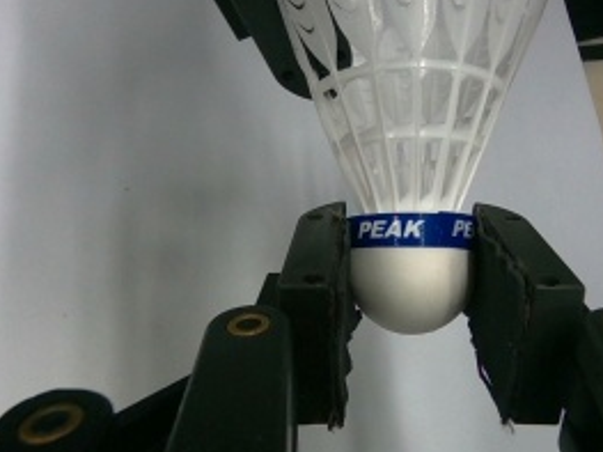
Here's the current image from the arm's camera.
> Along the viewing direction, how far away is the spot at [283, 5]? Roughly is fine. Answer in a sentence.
The depth of the spot at [283, 5] is 9cm.
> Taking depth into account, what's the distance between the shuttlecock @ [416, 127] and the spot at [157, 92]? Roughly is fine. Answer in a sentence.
Between the shuttlecock @ [416, 127] and the spot at [157, 92], the distance is 17cm.
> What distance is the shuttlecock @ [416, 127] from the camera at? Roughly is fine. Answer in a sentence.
The distance from the camera to the shuttlecock @ [416, 127] is 8cm.
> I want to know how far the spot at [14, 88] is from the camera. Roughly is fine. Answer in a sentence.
The spot at [14, 88] is at a depth of 24cm.
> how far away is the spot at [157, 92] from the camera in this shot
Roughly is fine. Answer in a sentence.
In camera coordinates, the spot at [157, 92] has a depth of 22cm.
